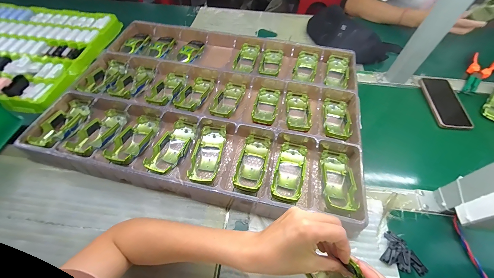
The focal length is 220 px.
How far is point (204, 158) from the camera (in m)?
0.408
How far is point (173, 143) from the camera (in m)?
0.416
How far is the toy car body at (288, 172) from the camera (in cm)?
41.1
